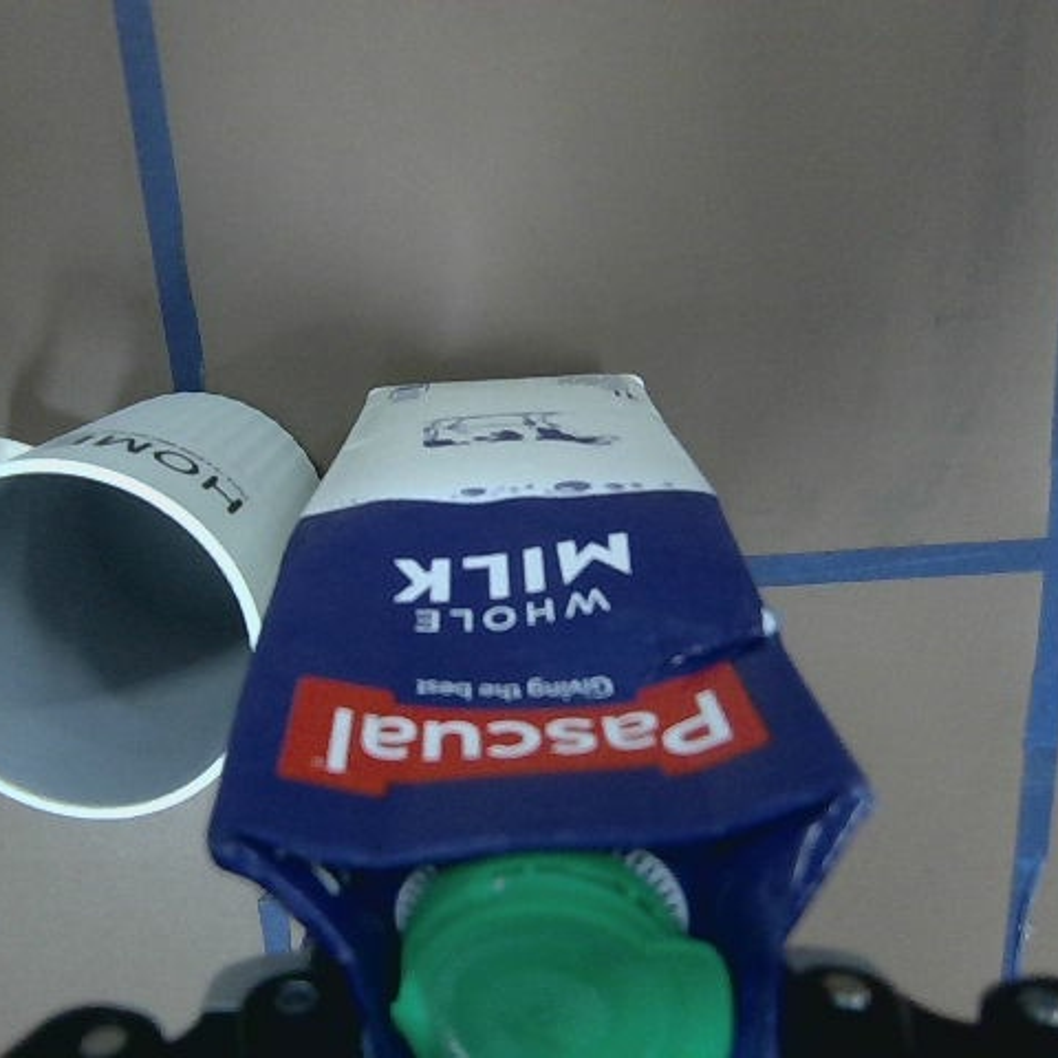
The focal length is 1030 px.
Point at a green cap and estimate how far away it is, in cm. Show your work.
Pixel: (545, 959)
Endpoints: (402, 955), (719, 955)
Size in pixels = 719 - 402 = 317 px
Real size ≈ 3.3 cm
Depth = focal length × real size / size in pixels = 1030 × 3.3 / 317 = 10.7 cm
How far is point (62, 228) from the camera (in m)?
0.284
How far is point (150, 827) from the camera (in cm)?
34.2
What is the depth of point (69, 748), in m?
0.243
